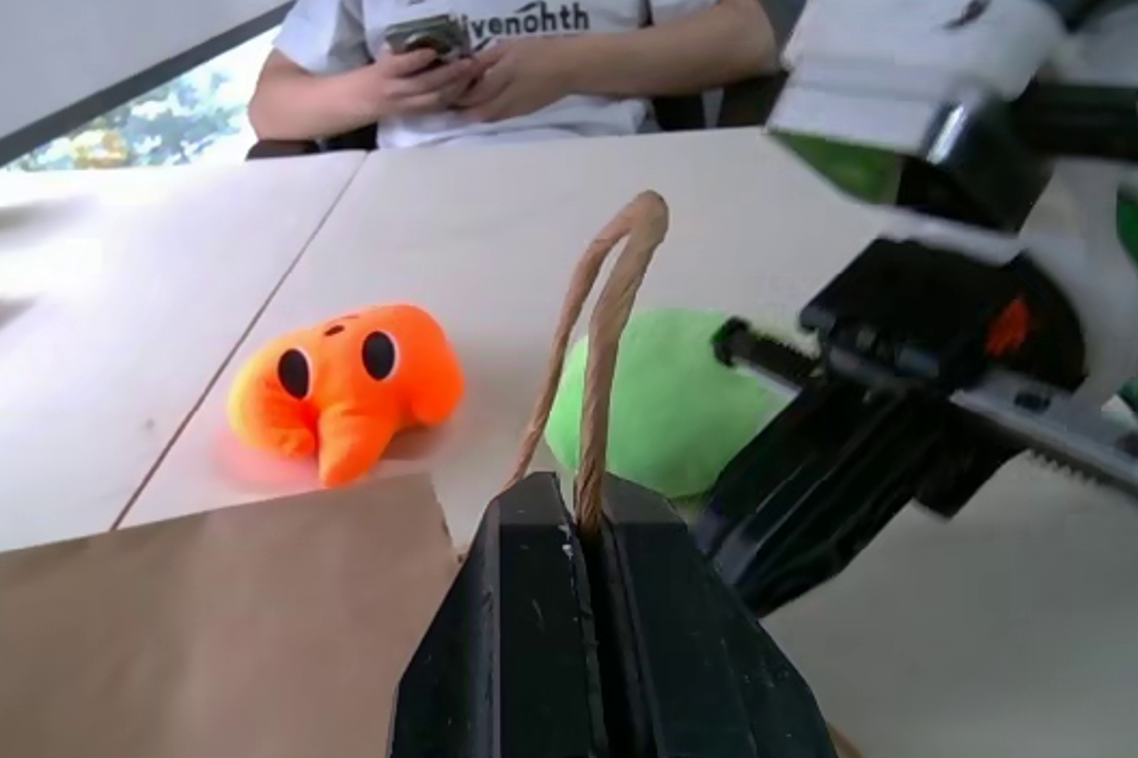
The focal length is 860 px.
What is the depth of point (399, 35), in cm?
89.2
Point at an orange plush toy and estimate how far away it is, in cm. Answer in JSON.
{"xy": [330, 390], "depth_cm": 33.4}
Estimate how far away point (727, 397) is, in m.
0.29
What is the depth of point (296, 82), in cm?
104.9
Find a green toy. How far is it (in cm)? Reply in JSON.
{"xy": [684, 412], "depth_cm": 28.9}
